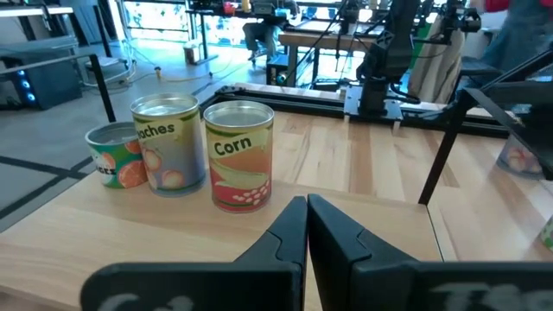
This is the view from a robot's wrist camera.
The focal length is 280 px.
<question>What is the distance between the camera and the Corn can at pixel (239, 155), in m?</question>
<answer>approx. 0.259m</answer>
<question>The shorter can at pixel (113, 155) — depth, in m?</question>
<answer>approx. 0.300m</answer>
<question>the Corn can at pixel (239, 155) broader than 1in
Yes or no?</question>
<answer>yes</answer>
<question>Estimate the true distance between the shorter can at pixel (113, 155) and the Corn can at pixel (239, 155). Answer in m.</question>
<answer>approx. 0.148m</answer>
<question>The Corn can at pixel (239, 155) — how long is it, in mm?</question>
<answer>approx. 117mm</answer>
